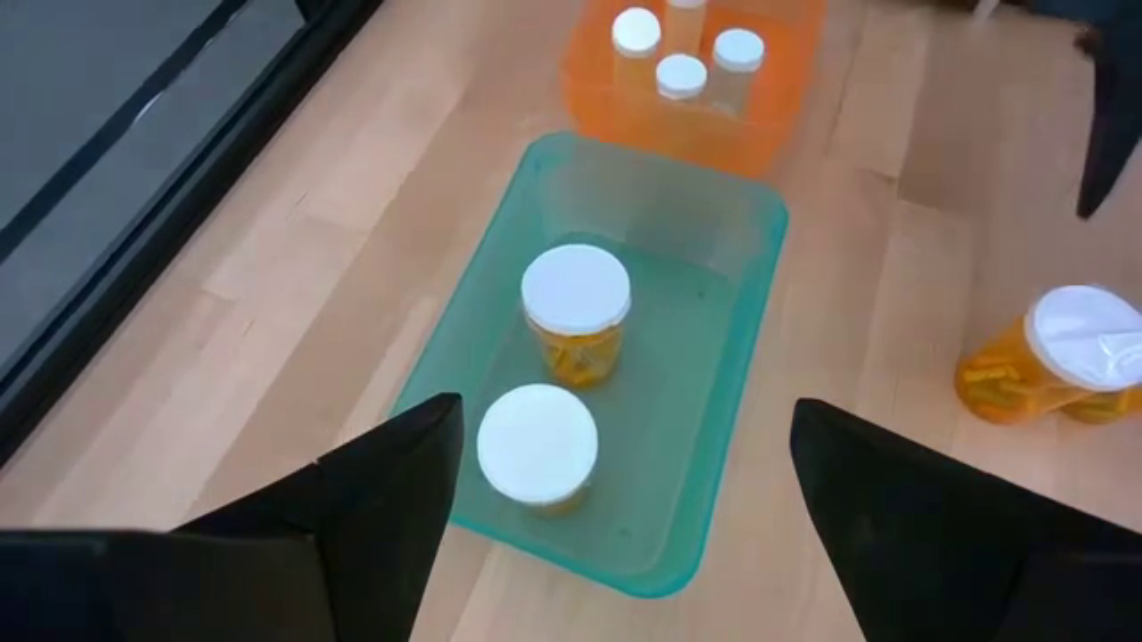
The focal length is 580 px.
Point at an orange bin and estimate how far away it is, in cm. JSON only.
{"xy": [687, 132], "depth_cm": 30.4}
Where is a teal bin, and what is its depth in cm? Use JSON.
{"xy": [687, 222], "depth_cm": 30.3}
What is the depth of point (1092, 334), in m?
0.23
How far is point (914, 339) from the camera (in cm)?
30.5
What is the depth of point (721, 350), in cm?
30.3
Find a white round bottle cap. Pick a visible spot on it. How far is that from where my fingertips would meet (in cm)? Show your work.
Where the fingertips would meet: pixel (629, 427), depth: about 11.0 cm
White round bottle cap: pixel (537, 439), depth: about 21.6 cm
Ahead = object depth - fingertip depth = 21.6 - 11.0 = 10.6 cm
Right of the fingertips: about -2.4 cm
Down from the fingertips: about 2.3 cm
Total distance = sqrt(ahead^2 + right^2 + down^2) = sqrt(10.6^2 + (-2.4)^2 + 2.3^2) = 11.1 cm
